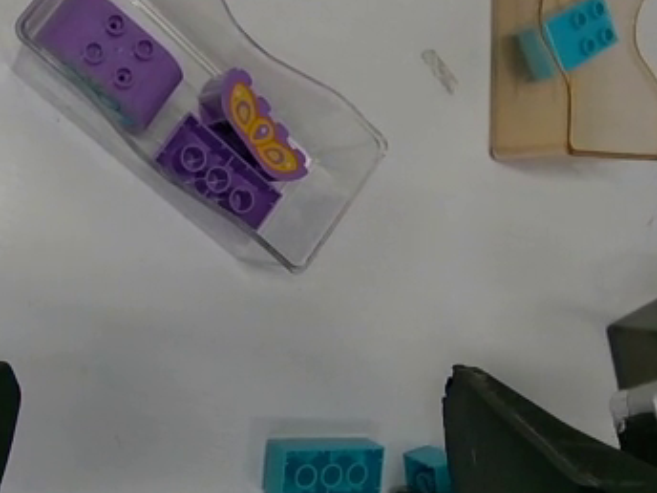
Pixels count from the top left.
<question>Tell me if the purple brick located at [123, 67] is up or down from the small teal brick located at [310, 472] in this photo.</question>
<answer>up</answer>
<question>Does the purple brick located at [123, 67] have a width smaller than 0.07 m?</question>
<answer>Yes.</answer>
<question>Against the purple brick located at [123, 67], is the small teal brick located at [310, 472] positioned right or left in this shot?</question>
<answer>right</answer>
